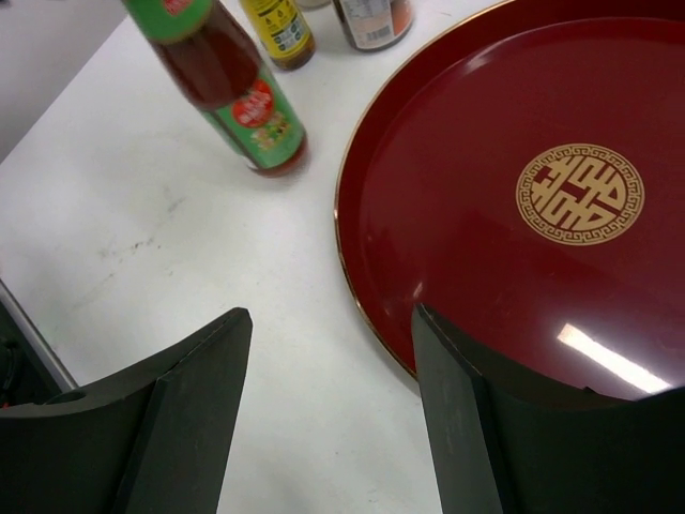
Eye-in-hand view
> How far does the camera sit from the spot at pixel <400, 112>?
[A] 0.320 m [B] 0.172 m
[A]
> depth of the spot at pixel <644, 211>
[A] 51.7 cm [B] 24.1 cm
[B]
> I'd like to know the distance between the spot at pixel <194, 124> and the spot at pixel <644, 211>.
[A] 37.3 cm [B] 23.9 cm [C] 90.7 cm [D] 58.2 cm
[A]
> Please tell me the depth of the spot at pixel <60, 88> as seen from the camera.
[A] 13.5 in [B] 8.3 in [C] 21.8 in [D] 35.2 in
[C]
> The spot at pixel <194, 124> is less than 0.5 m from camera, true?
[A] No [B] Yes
[B]
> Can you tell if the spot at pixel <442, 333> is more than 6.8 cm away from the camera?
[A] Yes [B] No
[A]
